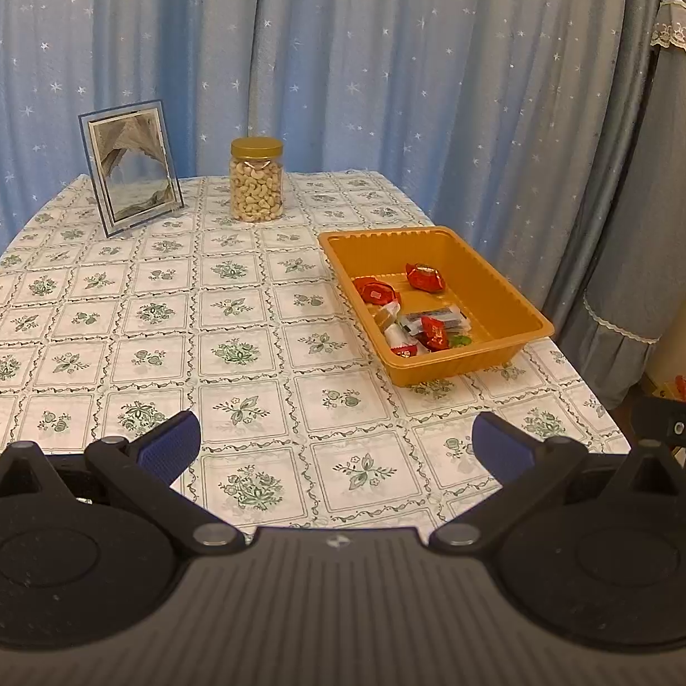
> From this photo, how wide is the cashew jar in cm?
That'd be about 9.2 centimetres.
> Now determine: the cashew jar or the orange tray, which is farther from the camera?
The cashew jar is farther.
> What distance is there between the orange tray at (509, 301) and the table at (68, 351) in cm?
About 54.2 centimetres, straight-line.
